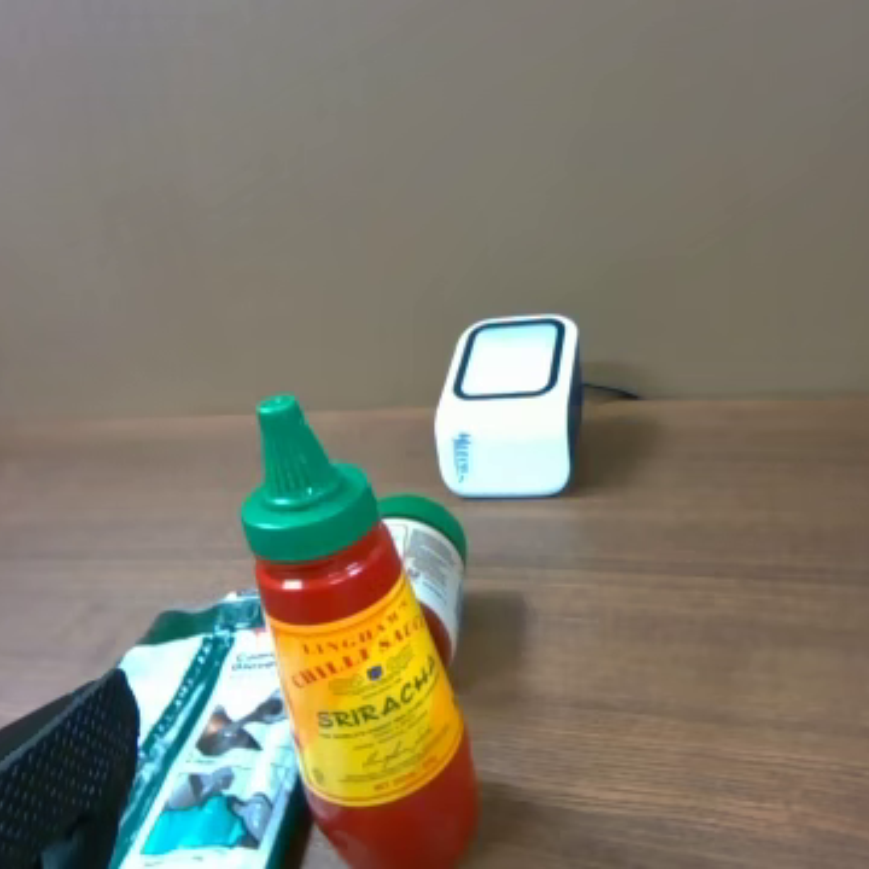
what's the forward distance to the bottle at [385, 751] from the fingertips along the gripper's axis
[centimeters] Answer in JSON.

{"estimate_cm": 10.5}

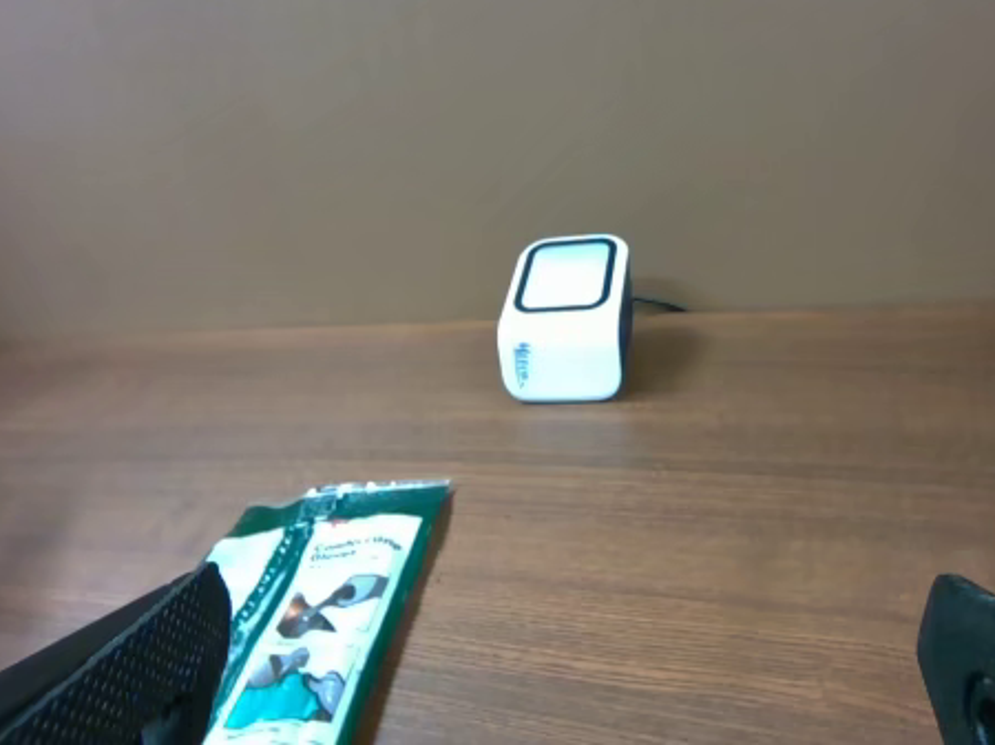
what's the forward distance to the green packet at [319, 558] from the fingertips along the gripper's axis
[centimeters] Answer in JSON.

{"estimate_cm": 22.2}

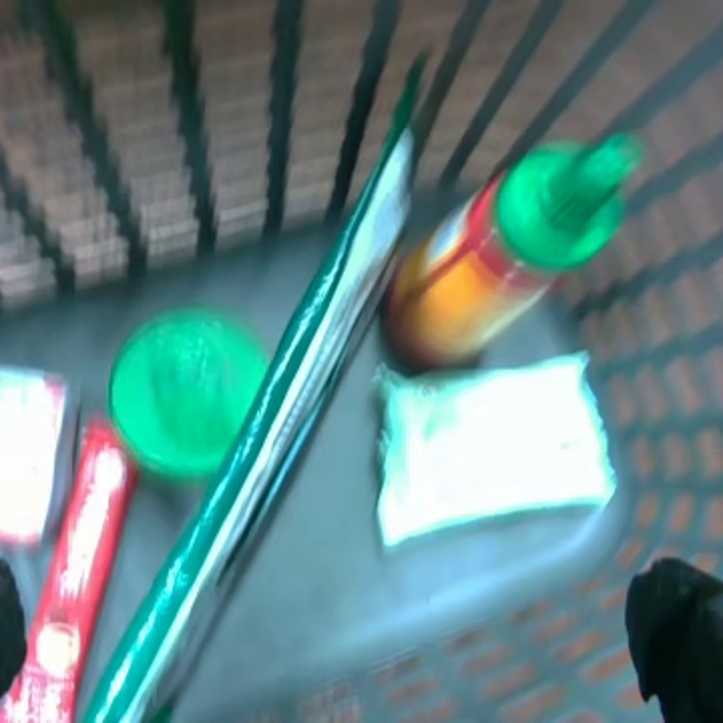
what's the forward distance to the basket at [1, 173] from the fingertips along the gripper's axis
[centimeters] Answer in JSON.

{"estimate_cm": 16.8}

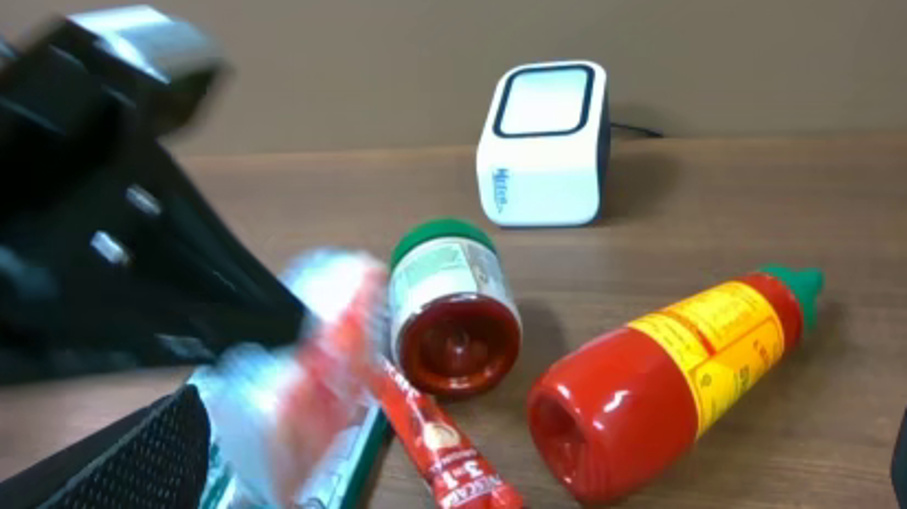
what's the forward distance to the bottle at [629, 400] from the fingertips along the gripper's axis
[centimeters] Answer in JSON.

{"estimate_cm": 14.3}

